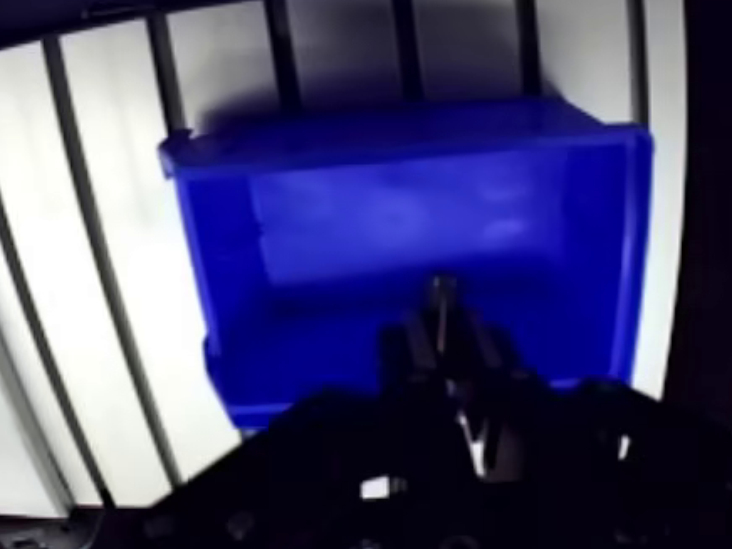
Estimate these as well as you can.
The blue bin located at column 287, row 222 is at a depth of 0.28 metres.
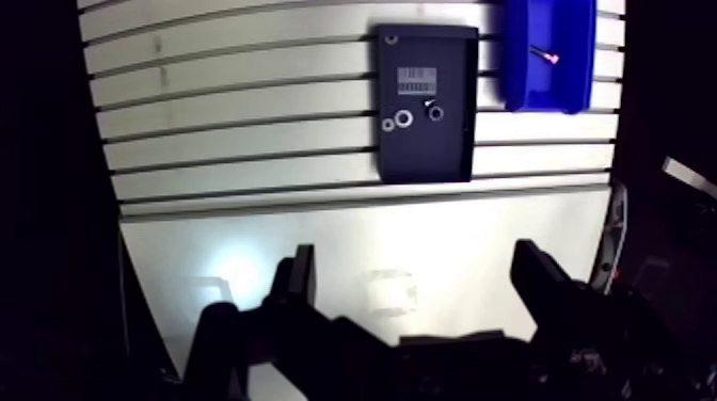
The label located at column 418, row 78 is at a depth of 0.50 metres.
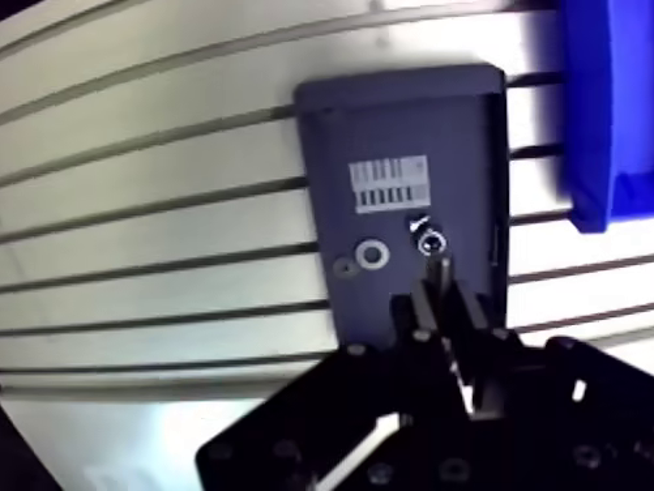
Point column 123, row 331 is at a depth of 0.41 metres.
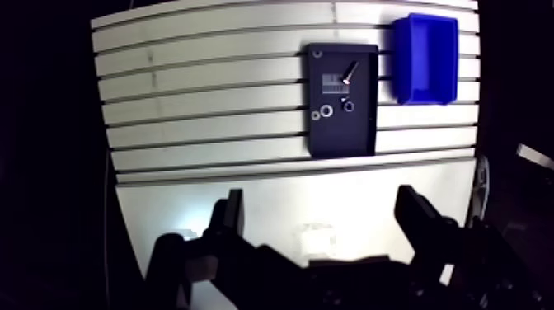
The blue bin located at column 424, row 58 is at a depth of 0.54 metres.
